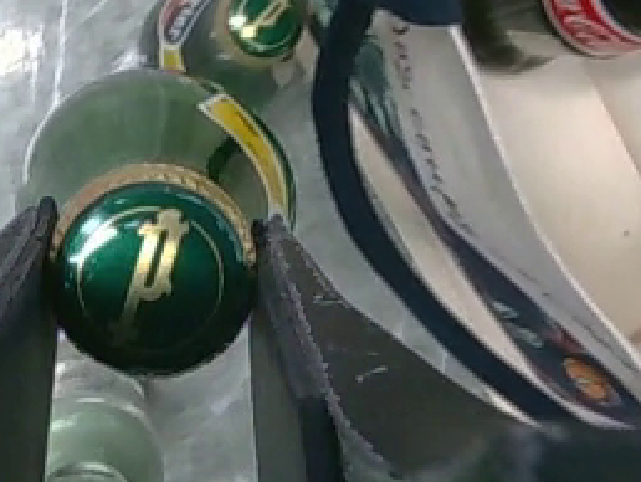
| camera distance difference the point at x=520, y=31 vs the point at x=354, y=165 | 3.1 in |
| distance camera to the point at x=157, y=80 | 7.8 in |
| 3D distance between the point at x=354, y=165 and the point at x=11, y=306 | 10.6 in |
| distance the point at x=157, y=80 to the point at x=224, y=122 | 0.7 in |
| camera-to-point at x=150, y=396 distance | 3.2 in |
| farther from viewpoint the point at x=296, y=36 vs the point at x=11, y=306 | the point at x=296, y=36 |
